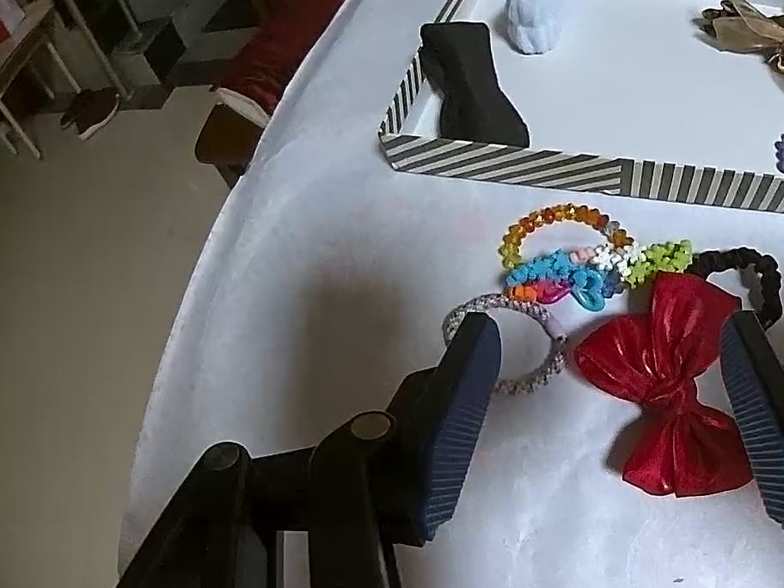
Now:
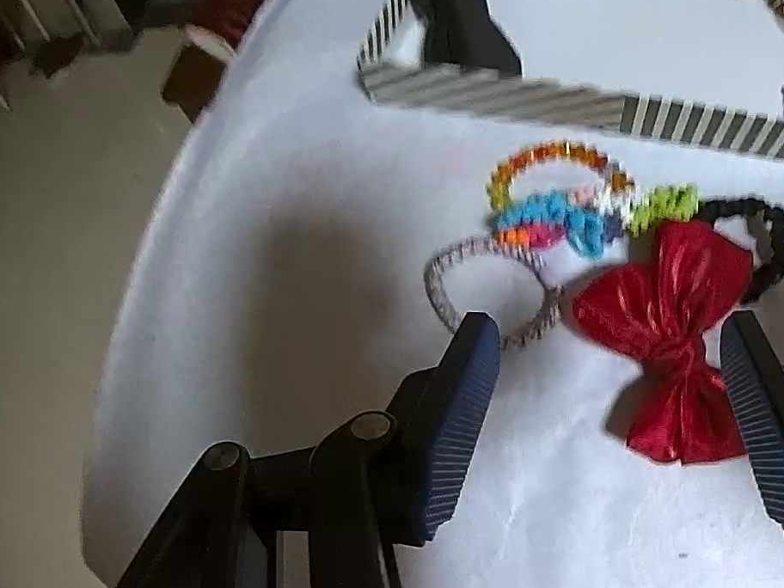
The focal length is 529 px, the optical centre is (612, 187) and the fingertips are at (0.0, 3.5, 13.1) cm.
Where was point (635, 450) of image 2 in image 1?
[632, 483]
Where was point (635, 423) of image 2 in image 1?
[632, 458]
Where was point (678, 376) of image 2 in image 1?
[671, 415]
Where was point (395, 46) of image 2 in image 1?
[413, 119]
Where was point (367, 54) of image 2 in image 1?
[387, 126]
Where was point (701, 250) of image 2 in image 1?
[693, 299]
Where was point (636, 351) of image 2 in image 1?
[633, 394]
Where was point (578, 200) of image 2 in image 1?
[580, 258]
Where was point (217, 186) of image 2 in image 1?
[253, 248]
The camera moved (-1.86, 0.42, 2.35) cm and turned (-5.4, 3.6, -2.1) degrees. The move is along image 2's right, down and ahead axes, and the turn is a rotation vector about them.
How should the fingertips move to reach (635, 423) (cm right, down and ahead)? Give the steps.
Same point in image 1: (632, 458)
Lens distortion: noticeable, but triangulation still works here
Without the rotation = (632, 458) rotated by (5.4, -3.6, 2.1) degrees = (590, 398)
Disparity in x = 590 - 635 = -45 px
Pixels from centre = 590 - 612 = -22 px
Depth = (focal length * move right - pixels from centre * move ahead) / disparity = (529 * (-1.86) - (-22) * 2.35) / (-45) = (-983.94 - (-51.7)) / (-45) = -932.24 / (-45) = 20.7 cm
Right of the camera: about 1.0 cm
Down from the camera: about 9.9 cm
Offset = (right, down, depth) - fingertips = (1.0, 9.9, 20.7) - (0.0, 3.5, 13.1) = (1.0, 6.4, 7.6) cm
Between the fingers? no
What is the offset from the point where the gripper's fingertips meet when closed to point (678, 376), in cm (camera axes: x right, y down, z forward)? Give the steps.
Same point in image 1: (671, 415)
Lens distortion: noticeable, but triangulation still works here
Without the rotation = (671, 415) rotated by (5.4, -3.6, 2.1) degrees = (629, 358)
Disparity in x = 629 - 678 = -49 px
Pixels from centre = 629 - 612 = 17 px
Depth = (focal length * move right - pixels from centre * move ahead) / disparity = (529 * (-1.86) - 17 * 2.35) / (-49) = (-983.94 - 39.95) / (-49) = -1023.89 / (-49) = 20.9 cm
Right of the camera: about 2.7 cm
Down from the camera: about 7.8 cm
Offset = (right, down, depth) - fingertips = (2.7, 7.8, 20.9) - (0.0, 3.5, 13.1) = (2.7, 4.3, 7.8) cm
Between the fingers? no
